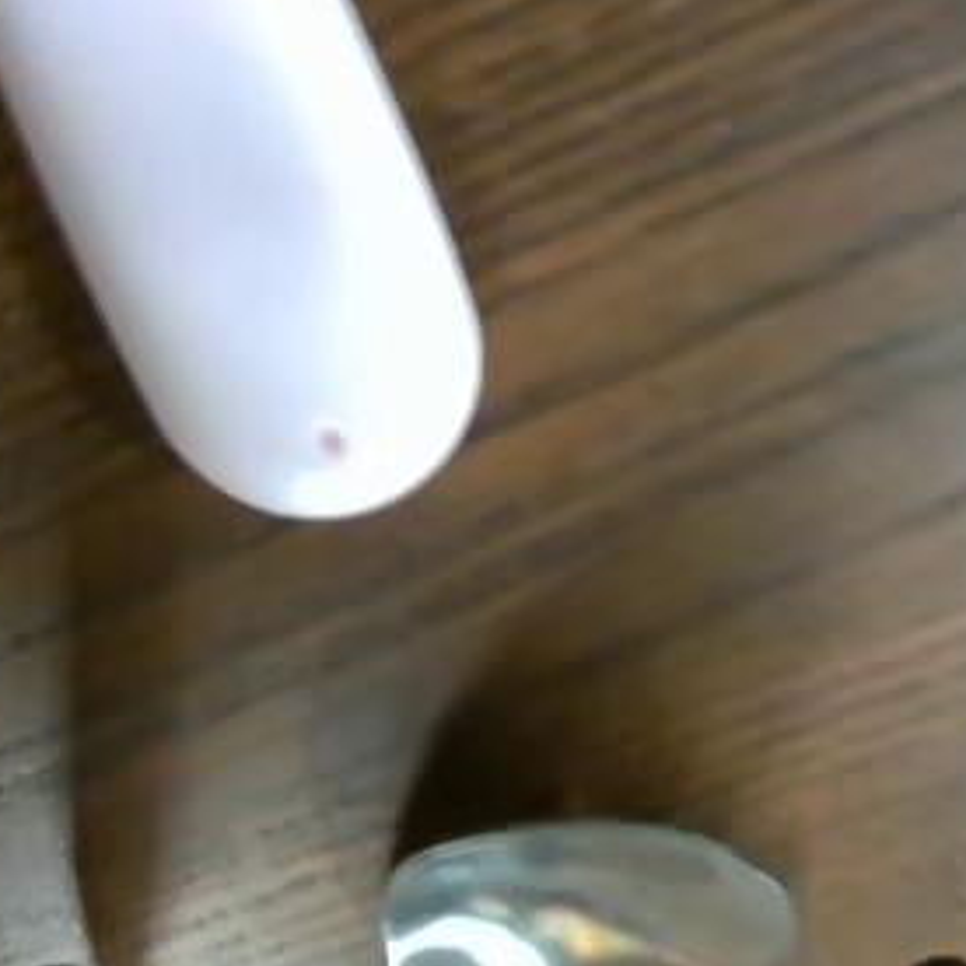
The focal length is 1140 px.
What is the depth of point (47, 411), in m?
0.079
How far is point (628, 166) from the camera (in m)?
0.074
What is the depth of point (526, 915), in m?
0.096
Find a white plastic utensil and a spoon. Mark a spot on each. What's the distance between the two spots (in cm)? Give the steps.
White plastic utensil: at (201, 96), depth ≈ 6.6 cm
Spoon: at (565, 918), depth ≈ 9.7 cm
Offset in the image plane ≈ 6.0 cm
Depth offset = 9.7 − 6.6 = 3.1 cm
Straight-line distance = √(offset in the image plane² + depth offset²) = √(6.0² + 3.1²) = 6.8 cm
